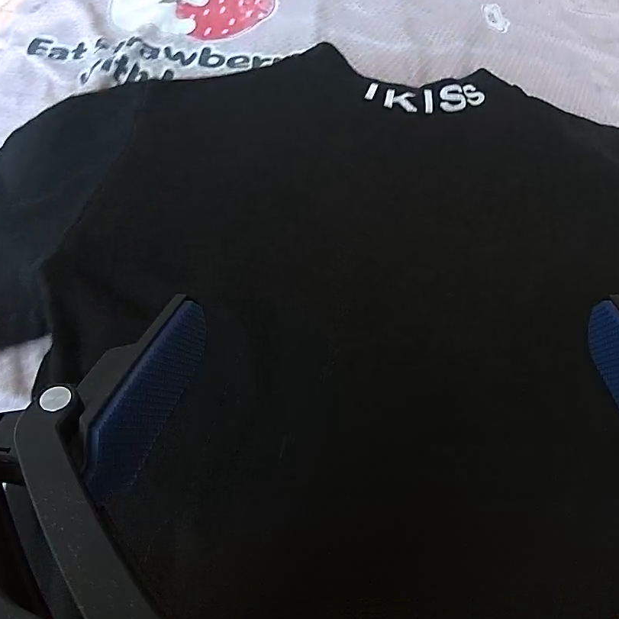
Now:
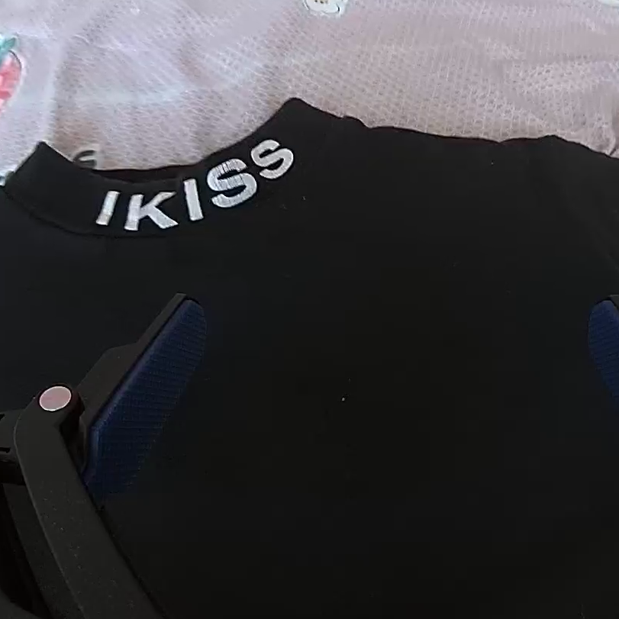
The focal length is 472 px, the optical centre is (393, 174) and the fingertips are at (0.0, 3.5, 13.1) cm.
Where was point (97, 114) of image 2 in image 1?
[346, 43]
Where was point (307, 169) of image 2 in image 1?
[492, 105]
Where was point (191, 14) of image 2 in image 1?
[408, 4]
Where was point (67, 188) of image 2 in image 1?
[343, 72]
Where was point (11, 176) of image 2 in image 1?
[291, 56]
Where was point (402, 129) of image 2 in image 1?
[545, 102]
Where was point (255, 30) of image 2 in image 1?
[453, 26]
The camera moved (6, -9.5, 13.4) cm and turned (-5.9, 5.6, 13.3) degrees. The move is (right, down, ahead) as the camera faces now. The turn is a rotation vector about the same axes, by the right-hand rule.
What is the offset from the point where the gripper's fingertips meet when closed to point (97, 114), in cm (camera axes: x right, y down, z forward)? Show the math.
In image 1: (346, 43)
Lens distortion: too large to triangulate
Estimated depth ≈ 21.5 cm
Right of the camera ≈ -15.9 cm
Down from the camera ≈ -3.2 cm
Offset = (right, down, depth) - fingertips = (-15.9, -3.2, 21.5) - (0.0, 3.5, 13.1) = (-15.9, -6.7, 8.4) cm
Is that point where the fingertips would close? no
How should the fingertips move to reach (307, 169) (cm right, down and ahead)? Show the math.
In image 1: (492, 105)
Lens distortion: small
With the camera's turn undone = (492, 105) rotated by (5.9, -5.6, -13.3) degrees = (422, 40)
Shift in y = 40 - 169 = -129 px
Pixels from centre = 40 - 174 = -134 px
Depth = (focal length * move down - pixels from centre * move ahead) / shift = (472 * (-9.5) - (-134) * 13.4) / (-129) = (-4484 - (-1795.6)) / (-129) = -2688.4 / (-129) = 20.8 cm
Right of the camera = (x - centre x) * depth / focal length = (307 - 393) * 20.8 / 472 = -3.8 cm
Down from the camera = (y - centre y) * depth / focal length = (169 - 174) * 20.8 / 472 = -0.2 cm
Offset = (right, down, depth) - fingertips = (-3.8, -0.2, 20.8) - (0.0, 3.5, 13.1) = (-3.8, -3.7, 7.7) cm
Is that point where the fingertips would close? no
